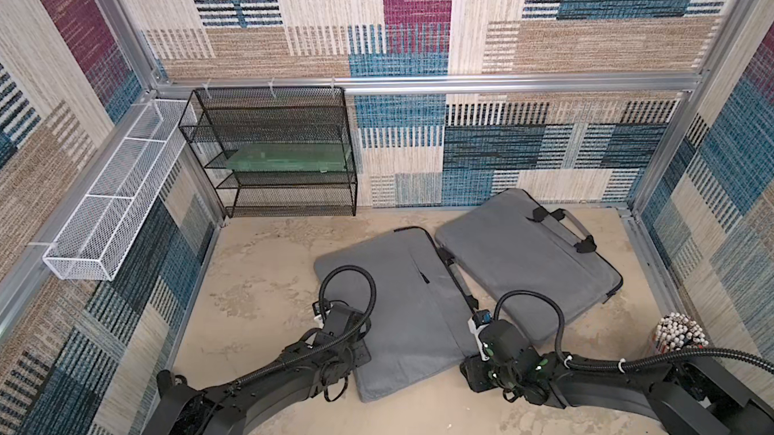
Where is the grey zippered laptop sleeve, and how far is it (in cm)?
(422, 326), 96.2 cm
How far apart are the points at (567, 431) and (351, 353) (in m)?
0.451
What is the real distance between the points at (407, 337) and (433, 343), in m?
0.057
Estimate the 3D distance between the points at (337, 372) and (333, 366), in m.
0.027
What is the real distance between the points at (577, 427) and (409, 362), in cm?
35.2
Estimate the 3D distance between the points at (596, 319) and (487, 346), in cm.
40.3
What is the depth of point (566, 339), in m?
0.987
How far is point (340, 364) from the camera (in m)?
0.689
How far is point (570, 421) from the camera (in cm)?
86.5
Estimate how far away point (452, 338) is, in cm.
93.9
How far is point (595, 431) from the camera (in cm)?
85.4
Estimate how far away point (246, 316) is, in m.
1.023
